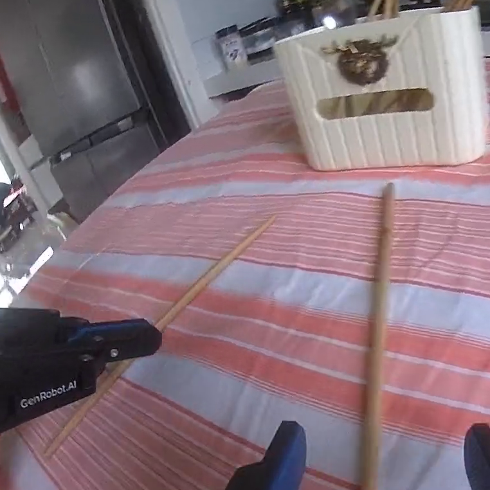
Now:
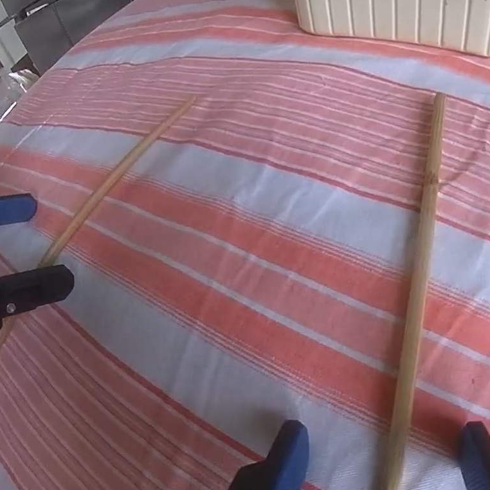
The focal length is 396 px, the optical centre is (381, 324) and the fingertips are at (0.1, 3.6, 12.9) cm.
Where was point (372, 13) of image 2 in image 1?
[362, 146]
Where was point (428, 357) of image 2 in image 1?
[428, 377]
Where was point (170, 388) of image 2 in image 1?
[228, 426]
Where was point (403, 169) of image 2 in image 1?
[399, 257]
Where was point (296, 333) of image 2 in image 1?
[328, 376]
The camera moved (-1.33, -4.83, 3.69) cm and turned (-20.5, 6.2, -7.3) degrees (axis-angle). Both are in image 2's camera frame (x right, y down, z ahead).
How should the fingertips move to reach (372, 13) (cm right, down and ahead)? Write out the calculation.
In image 1: (362, 146)
Lens distortion: too large to triangulate
Depth ≈ 19.3 cm
Right of the camera ≈ -0.6 cm
Down from the camera ≈ -19.7 cm
From the fingertips = (right, down, depth) − fingertips = (-0.6, -19.7, 19.3) − (0.1, 3.6, 12.9) = (-0.7, -23.3, 6.4) cm
Between the fingers? no
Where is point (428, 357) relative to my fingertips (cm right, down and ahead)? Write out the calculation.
In image 1: (428, 377)
Lens distortion: small
Without the rotation = (428, 377) rotated by (20.5, -6.2, 7.3) degrees = (387, 237)
Shift in y = 237 − 357 = -120 px
Pixels from centre = 237 − 324 = -87 px
Depth = (focal length × move down − pixels from centre × move ahead) ÷ shift = (396 × (-4.83) − (-87) × 3.69) ÷ (-120) = (-1912.68 − (-321.03)) ÷ (-120) = -1591.65 ÷ (-120) = 13.3 cm
Right of the camera = (x − centre x) × depth ÷ focal length = (428 − 381) × 13.3 ÷ 396 = 1.6 cm
Down from the camera = (y − centre y) × depth ÷ focal length = (357 − 324) × 13.3 ÷ 396 = 1.1 cm
From the fingertips = (right, down, depth) − fingertips = (1.6, 1.1, 13.3) − (0.1, 3.6, 12.9) = (1.5, -2.5, 0.4) cm
Between the fingers? no
